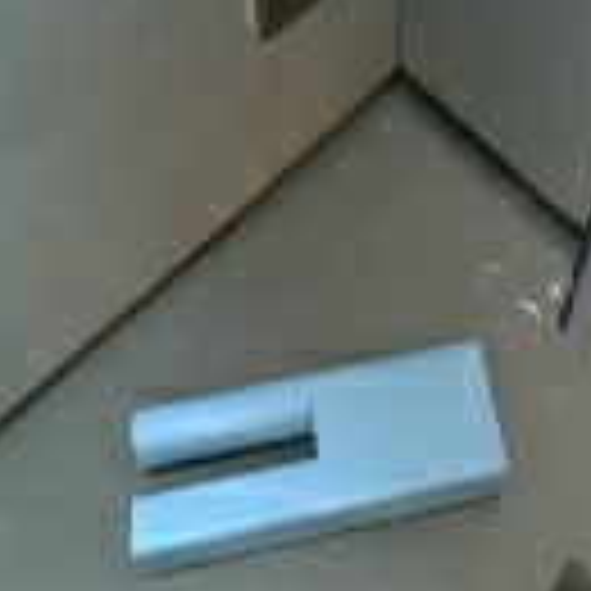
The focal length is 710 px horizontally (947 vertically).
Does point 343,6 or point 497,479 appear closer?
point 497,479

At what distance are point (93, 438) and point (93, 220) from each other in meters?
0.075

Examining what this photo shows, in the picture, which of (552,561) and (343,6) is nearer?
(552,561)

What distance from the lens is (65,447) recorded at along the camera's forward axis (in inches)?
12.91

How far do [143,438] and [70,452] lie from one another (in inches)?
1.69

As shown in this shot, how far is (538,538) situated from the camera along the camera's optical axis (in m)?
0.284

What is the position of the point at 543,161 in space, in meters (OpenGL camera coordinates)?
(0.127, 0.052, -0.353)

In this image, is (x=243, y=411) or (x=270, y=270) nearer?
(x=243, y=411)

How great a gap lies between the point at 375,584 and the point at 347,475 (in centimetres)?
3.5

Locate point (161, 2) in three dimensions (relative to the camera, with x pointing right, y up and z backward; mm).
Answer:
(-63, 105, -347)

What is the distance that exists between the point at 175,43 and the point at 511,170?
0.592ft

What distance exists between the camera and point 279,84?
1.233 feet

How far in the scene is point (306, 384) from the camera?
0.306 m

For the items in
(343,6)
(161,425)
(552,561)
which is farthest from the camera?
(343,6)

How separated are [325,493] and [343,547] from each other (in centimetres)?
2.3

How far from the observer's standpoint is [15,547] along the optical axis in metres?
0.310

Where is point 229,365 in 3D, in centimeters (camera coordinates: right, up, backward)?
(-3.0, -2.4, -33.8)

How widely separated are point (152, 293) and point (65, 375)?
49 mm

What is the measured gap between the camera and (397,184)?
37.8cm

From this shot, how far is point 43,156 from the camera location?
1.084ft

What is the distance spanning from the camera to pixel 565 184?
1.134 feet

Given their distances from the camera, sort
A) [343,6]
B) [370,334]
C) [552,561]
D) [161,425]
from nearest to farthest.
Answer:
[552,561] < [161,425] < [370,334] < [343,6]

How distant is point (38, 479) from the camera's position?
12.70 inches
